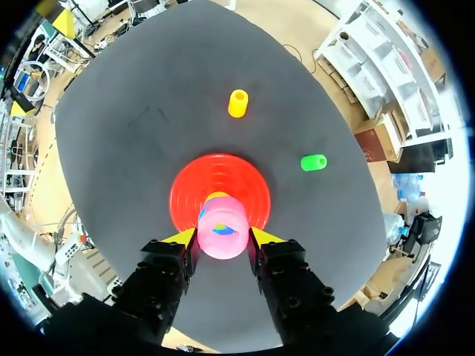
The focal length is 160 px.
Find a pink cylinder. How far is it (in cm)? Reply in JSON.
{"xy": [223, 225], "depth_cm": 10.7}
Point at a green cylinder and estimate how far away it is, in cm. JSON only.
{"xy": [315, 162], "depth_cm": 22.7}
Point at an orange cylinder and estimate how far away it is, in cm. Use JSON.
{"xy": [240, 98], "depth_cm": 22.9}
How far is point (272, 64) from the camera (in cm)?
27.1
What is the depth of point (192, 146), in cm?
26.6
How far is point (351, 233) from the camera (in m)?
0.272
